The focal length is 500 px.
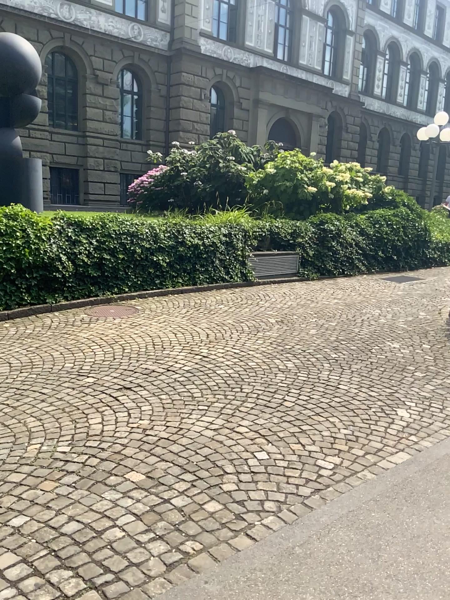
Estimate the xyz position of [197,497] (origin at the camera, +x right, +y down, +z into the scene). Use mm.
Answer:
(-141, 1054, 2582)

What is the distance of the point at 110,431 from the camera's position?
3.40m

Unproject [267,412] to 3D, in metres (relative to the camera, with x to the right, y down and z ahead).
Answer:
(0.33, 0.91, 3.81)

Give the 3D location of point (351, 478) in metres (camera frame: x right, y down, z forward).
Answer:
(0.74, 1.07, 2.89)

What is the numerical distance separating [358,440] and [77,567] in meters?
2.07

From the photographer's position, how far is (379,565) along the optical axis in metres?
2.12

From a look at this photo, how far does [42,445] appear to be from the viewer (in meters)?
3.17

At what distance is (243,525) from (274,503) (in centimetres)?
26

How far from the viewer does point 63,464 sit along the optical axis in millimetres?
2900

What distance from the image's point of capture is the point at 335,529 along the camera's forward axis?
237 cm

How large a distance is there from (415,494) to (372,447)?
0.59 metres

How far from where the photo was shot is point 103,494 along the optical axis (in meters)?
2.56

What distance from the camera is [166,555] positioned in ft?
6.93

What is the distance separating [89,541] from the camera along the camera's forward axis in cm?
218

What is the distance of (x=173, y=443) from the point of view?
3.20 metres
